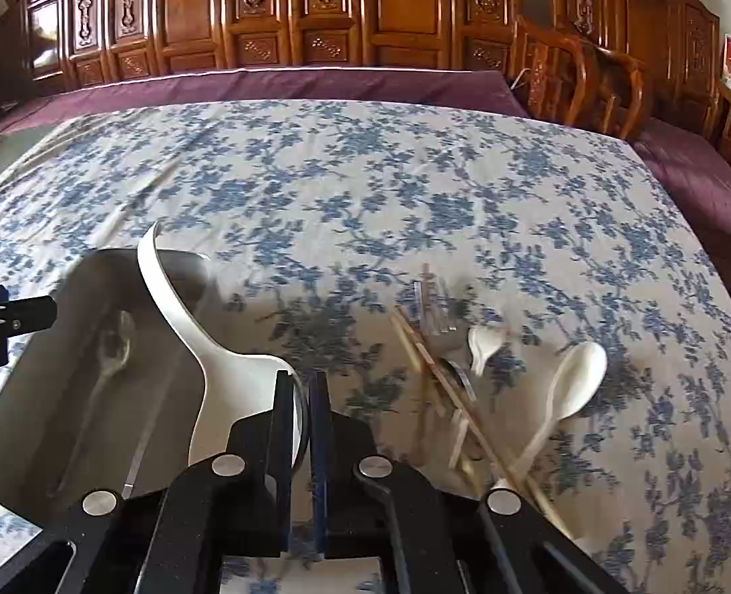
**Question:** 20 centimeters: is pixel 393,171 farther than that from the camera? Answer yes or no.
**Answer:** yes

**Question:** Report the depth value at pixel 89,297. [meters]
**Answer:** 0.274 meters

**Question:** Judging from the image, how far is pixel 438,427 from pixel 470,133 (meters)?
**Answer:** 0.433 meters

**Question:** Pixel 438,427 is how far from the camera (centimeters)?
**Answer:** 25.1 centimeters

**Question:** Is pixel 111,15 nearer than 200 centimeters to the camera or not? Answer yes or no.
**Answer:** yes

